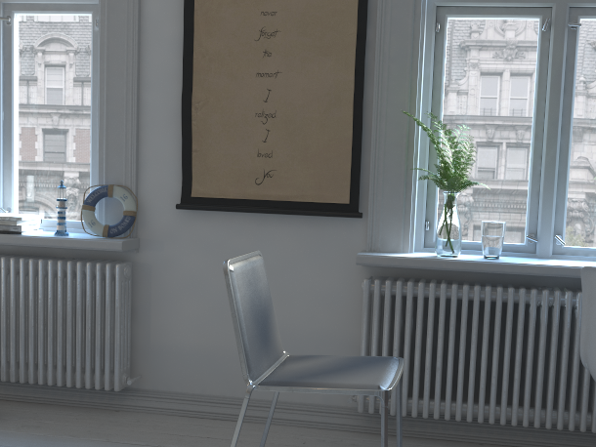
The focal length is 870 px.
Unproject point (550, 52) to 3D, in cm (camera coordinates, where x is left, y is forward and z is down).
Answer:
(-100, 344, -68)

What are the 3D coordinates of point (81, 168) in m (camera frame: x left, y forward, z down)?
(0.97, 3.92, -0.24)

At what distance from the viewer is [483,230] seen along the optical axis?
3376 millimetres

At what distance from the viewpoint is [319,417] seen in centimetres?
360

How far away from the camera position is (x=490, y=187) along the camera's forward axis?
356cm

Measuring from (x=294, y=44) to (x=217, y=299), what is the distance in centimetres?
111

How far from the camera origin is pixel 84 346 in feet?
12.2

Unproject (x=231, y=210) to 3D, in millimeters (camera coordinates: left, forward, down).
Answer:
(277, 3614, -54)

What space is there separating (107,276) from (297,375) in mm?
1313

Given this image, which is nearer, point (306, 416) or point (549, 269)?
point (549, 269)

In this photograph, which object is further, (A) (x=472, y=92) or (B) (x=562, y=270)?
(A) (x=472, y=92)

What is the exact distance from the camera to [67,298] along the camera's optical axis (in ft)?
12.1

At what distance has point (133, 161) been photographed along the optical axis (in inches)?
146

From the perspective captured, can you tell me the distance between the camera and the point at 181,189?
3.70 m

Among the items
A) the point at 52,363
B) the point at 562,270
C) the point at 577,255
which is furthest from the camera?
the point at 52,363

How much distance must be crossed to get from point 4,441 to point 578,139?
2538 millimetres

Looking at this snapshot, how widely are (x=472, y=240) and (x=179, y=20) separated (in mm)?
1522

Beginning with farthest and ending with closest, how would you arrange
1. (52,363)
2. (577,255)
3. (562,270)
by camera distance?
(52,363)
(577,255)
(562,270)

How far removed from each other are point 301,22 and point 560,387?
5.79 ft

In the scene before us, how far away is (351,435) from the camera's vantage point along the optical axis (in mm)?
3489

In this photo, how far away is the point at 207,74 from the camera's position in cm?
361

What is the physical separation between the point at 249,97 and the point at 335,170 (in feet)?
1.52
